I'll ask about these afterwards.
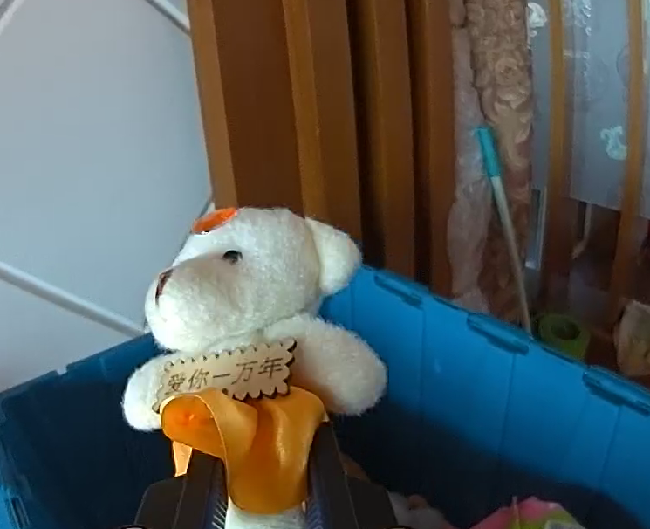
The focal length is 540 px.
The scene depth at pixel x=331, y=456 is one hundred three millimetres.
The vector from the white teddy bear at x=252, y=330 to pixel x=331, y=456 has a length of thirty-eight millimetres.
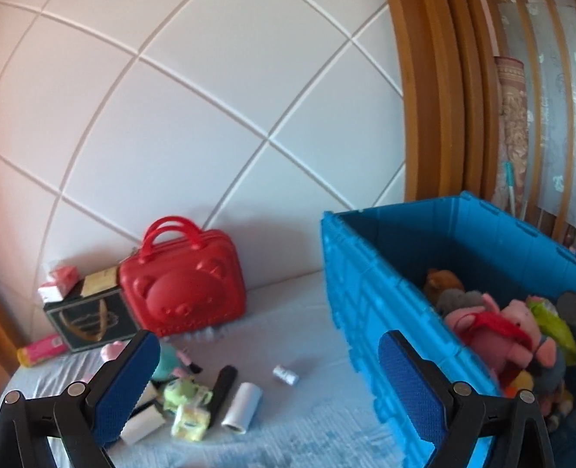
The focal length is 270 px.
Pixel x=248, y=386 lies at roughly four hundred fifty-four millimetres from the camera.
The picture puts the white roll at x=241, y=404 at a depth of four hundred seventeen millimetres.
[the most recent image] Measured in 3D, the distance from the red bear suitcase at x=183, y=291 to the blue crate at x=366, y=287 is four hundred nineteen millimetres.
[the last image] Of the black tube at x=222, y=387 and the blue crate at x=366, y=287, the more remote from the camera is the black tube.
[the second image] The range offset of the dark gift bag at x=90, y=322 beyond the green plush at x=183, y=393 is one hundred forty-seven millimetres.
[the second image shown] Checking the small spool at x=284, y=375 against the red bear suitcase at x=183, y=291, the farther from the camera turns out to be the red bear suitcase.
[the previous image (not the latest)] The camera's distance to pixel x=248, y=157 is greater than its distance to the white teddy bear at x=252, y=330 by five hundred ninety-three millimetres.
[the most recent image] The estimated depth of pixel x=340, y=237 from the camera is four hundred thirty-seven millimetres.
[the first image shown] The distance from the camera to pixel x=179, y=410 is one hundred millimetres.
